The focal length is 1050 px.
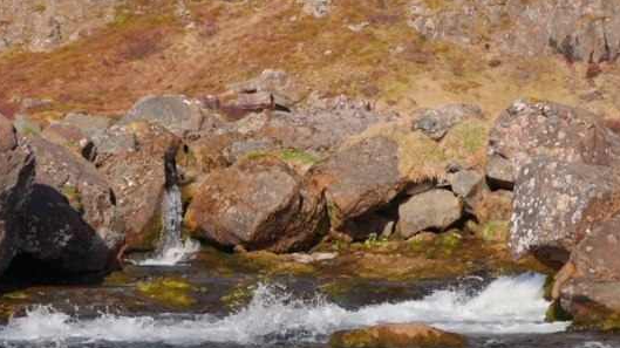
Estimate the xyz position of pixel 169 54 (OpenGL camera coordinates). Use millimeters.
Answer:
(-7834, 6617, -58385)

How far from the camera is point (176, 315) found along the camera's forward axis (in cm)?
1809

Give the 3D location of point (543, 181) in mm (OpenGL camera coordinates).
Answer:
(4386, -150, -20189)

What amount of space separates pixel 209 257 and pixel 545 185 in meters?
7.95

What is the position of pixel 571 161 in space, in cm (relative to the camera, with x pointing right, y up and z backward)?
(547, 25, -2252)

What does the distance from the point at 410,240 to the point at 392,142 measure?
2.75 metres

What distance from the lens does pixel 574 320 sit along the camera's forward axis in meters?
17.1

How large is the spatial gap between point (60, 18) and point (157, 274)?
1775 inches

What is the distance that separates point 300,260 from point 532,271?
205 inches

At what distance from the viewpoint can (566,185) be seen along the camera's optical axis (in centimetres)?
1986

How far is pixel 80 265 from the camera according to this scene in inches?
839

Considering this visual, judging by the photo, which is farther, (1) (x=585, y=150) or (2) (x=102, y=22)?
(2) (x=102, y=22)

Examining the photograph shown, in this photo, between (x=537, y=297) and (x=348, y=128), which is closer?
(x=537, y=297)

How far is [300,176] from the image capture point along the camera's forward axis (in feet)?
83.3

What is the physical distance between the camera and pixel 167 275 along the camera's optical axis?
21.7 m

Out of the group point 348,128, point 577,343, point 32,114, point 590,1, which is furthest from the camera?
point 590,1

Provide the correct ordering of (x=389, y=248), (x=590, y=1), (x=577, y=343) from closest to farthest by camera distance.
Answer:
(x=577, y=343) < (x=389, y=248) < (x=590, y=1)

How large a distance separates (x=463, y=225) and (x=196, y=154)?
7.40m

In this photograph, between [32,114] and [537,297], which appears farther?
[32,114]

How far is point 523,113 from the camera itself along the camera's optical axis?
2528cm

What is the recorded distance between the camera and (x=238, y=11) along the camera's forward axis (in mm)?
61921

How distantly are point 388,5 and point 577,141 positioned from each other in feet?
116

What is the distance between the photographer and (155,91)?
53.9 metres
